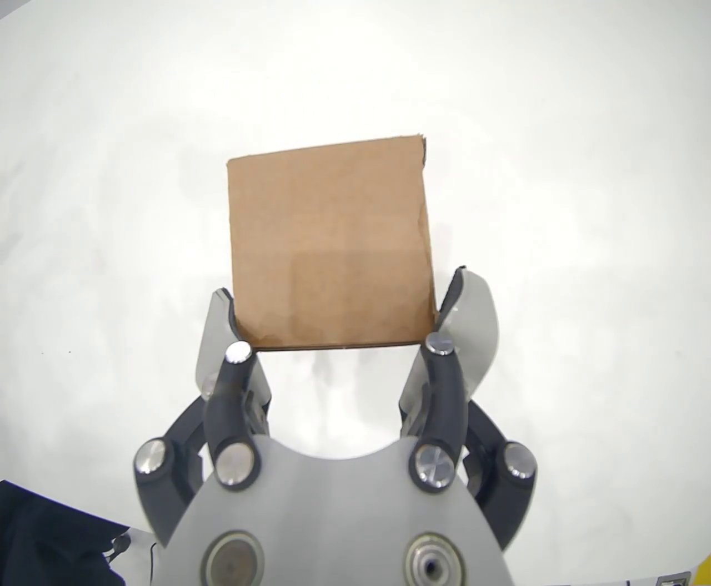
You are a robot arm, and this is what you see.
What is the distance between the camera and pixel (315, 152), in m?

0.105 m.

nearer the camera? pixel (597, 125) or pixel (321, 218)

Pixel (321, 218).

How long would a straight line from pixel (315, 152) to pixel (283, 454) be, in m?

0.102 m.

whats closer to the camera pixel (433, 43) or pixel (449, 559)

Pixel (449, 559).

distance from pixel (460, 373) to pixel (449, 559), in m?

0.043 m.

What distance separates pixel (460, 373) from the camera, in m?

0.076 m.

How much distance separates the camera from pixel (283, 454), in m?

0.059 m.

